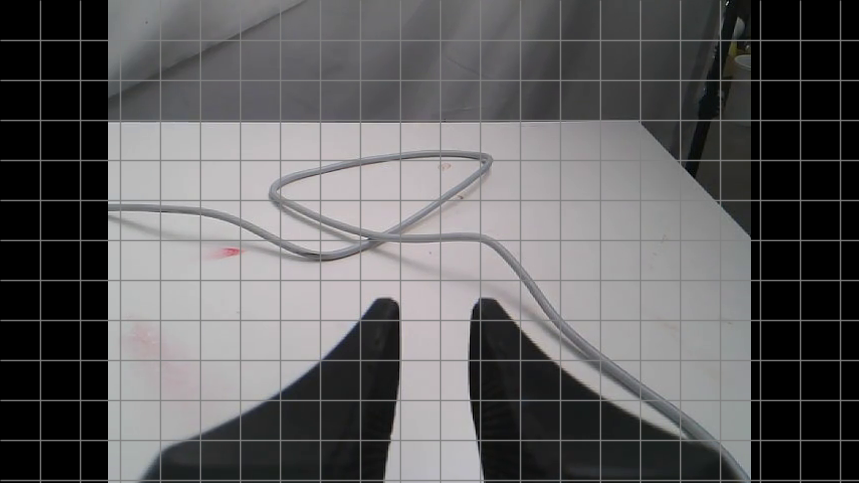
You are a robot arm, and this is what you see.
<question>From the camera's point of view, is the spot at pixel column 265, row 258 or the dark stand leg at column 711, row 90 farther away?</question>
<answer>The dark stand leg at column 711, row 90, by depth.</answer>
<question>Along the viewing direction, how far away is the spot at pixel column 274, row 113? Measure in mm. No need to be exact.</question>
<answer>Looks like 915 mm.</answer>
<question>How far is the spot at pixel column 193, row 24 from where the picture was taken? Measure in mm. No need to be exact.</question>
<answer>Depth: 820 mm.</answer>
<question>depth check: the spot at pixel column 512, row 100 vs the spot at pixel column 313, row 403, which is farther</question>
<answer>I think the spot at pixel column 512, row 100.</answer>
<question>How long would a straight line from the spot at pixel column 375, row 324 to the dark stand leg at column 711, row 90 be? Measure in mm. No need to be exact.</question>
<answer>They're about 1007 mm apart.</answer>
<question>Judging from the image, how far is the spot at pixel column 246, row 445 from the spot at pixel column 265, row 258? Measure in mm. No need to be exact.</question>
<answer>Best guess: 383 mm.</answer>
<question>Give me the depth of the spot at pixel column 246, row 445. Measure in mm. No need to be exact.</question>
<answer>Roughly 56 mm from the viewpoint.</answer>
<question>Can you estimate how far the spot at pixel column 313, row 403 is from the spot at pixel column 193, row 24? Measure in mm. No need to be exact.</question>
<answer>They're about 904 mm apart.</answer>
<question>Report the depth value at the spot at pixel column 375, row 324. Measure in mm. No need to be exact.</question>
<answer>Estimated at 100 mm.</answer>
